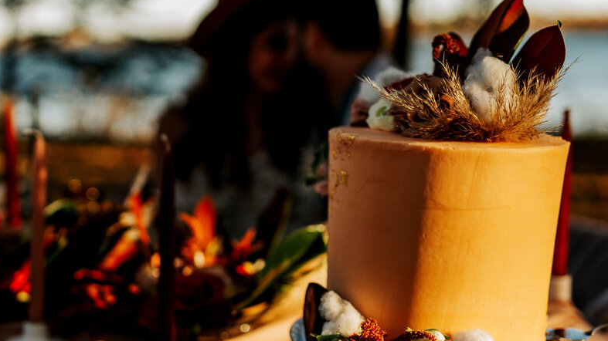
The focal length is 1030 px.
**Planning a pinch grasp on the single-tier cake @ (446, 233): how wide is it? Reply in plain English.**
Roughly 18 cm.

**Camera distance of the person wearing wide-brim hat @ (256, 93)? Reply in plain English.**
Estimated at 212 cm.

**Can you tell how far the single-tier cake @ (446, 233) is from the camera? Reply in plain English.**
Around 78 cm.

